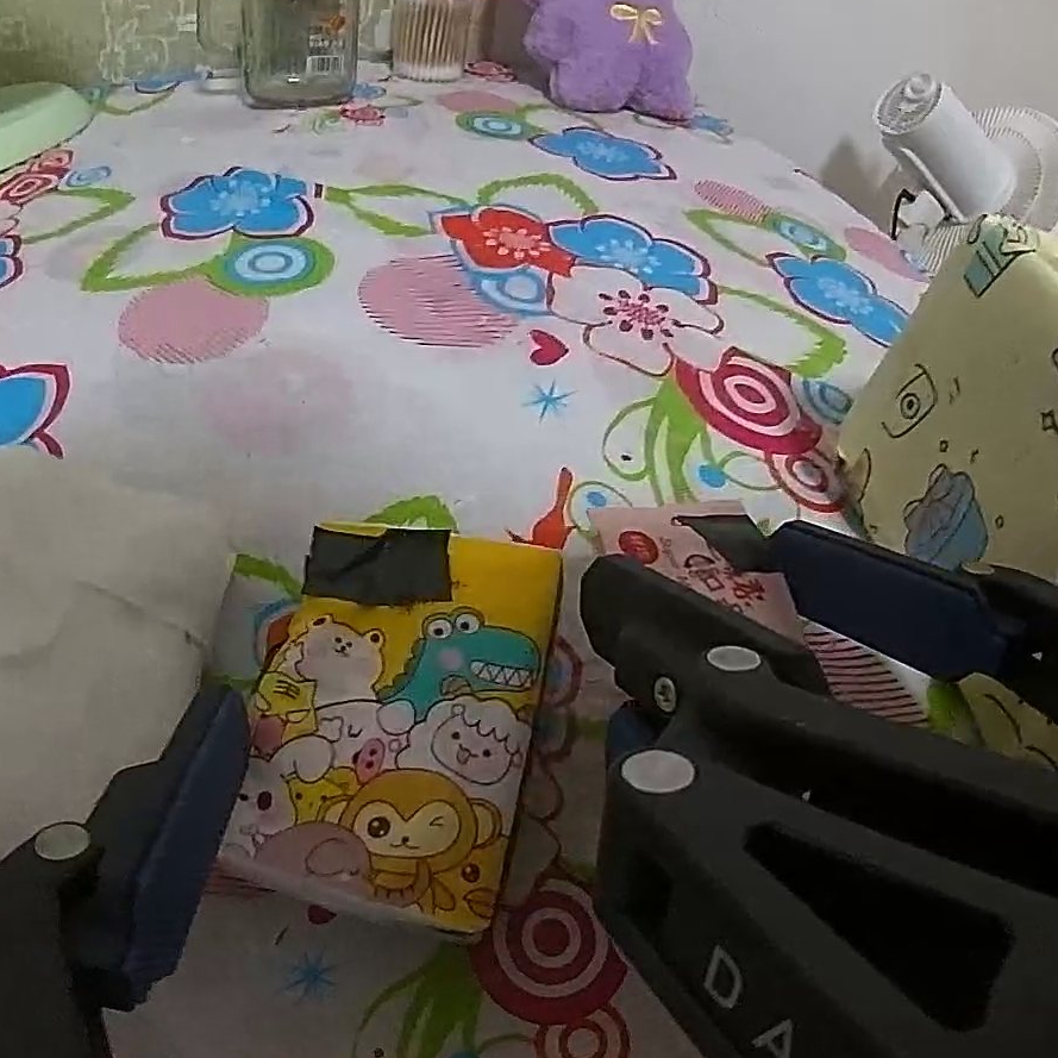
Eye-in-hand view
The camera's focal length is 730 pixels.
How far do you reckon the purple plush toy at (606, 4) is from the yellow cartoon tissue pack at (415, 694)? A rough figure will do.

About 20 inches.

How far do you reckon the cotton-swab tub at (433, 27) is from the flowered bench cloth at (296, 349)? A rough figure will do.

About 15 inches.

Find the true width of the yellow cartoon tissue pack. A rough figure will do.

About 2 inches.

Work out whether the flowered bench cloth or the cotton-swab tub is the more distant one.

The cotton-swab tub.

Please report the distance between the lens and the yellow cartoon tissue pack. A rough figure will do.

About 5 inches.

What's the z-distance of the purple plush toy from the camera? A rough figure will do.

About 17 inches.

